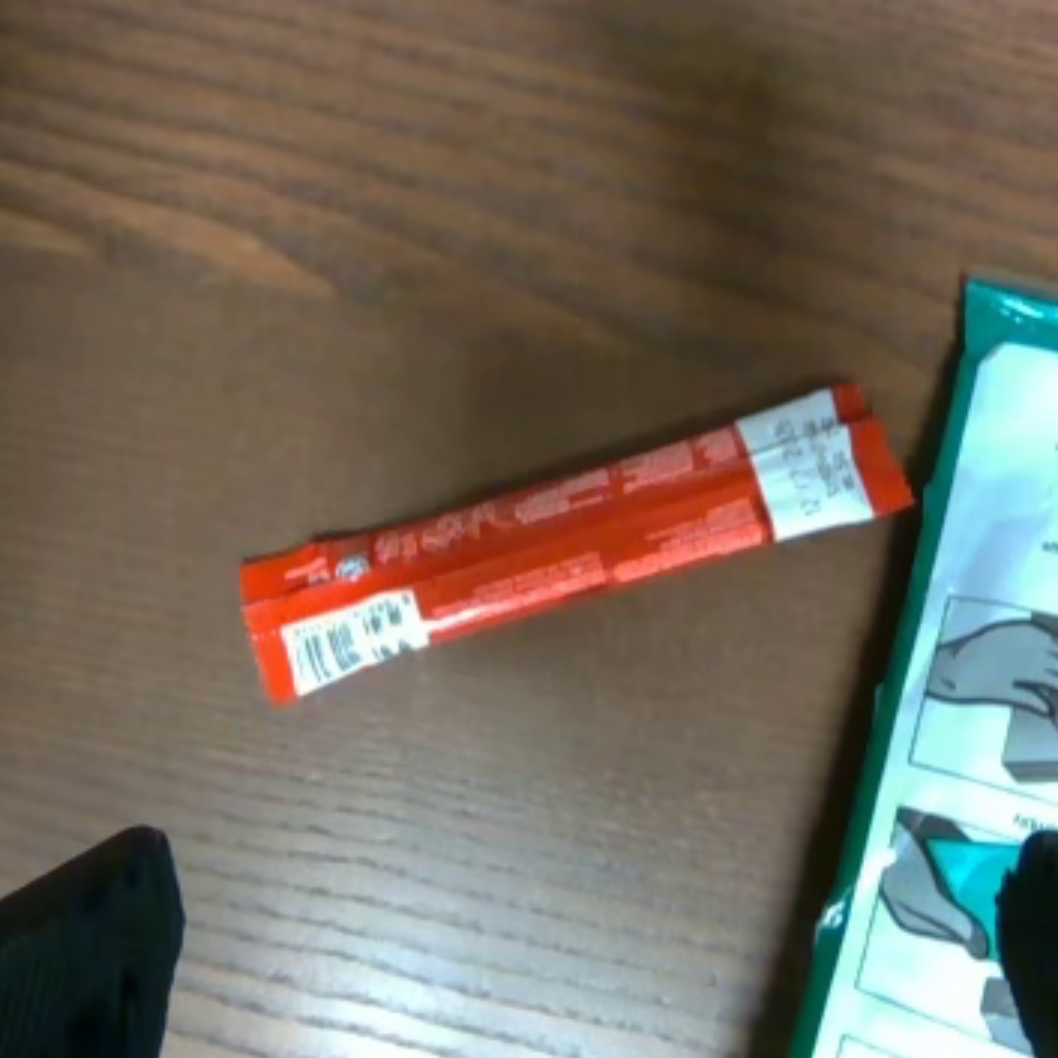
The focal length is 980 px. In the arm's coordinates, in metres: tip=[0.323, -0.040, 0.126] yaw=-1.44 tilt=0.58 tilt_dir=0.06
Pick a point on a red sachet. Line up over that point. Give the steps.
Red sachet: at (576, 540)
Where the gripper would land: (547, 753)
Gap right in the picture ≈ 0.006 m
Gap up in the picture ≈ 0.050 m
Picture right, in the arm's axes = (cos(yaw), sin(yaw)) = (cos(-1.44), sin(-1.44)) = (0.130, -0.991)
Picture up, in the arm's axes = (-sin(yaw), cos(yaw)) = (0.991, 0.130)
Move = gap right · picture right + gap up · picture up = 0.006 · (0.130, -0.991) + 0.050 · (0.991, 0.130) = (0.050, 0.001) m
Target = tip + move = (0.323, -0.040) + (0.050, 0.001) = (0.373, -0.039) m
Length of the move = √(0.050² + 0.001²) = 0.050 m
Already lined up (within 0.02 m)? 0.050 ≥ 0.02, so no
